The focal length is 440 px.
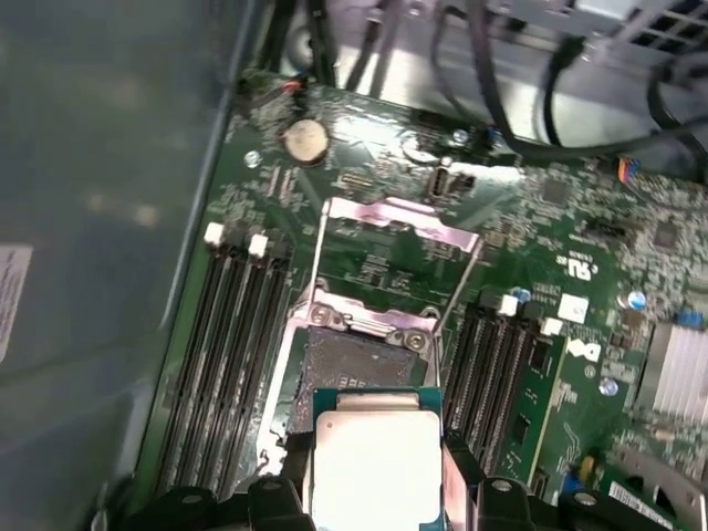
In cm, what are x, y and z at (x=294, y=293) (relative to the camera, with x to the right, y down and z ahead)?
(-2.7, 1.1, 21.2)

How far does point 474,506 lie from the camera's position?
0.347 ft

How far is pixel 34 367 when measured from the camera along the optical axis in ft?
0.400

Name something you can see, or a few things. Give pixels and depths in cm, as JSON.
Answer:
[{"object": "dark open socket", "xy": [354, 371], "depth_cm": 20.9}, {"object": "green motherboard", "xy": [575, 366], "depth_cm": 21.2}, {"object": "cpu", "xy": [371, 470], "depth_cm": 14.6}]

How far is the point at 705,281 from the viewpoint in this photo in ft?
0.696

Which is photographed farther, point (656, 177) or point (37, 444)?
point (656, 177)

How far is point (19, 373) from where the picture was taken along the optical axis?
0.117 meters

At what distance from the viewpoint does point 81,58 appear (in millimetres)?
110

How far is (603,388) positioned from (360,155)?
16.3 cm

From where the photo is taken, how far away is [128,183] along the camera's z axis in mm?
146

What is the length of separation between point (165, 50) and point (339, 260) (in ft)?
0.364

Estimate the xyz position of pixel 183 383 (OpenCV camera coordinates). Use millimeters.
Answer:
(-80, 54, 208)

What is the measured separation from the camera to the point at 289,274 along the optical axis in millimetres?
212

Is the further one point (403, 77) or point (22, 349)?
point (403, 77)

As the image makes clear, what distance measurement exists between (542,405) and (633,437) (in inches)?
2.71

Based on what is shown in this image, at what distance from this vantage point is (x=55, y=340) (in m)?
0.128

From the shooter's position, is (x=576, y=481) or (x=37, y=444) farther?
(x=576, y=481)

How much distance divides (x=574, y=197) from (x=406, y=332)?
106 mm
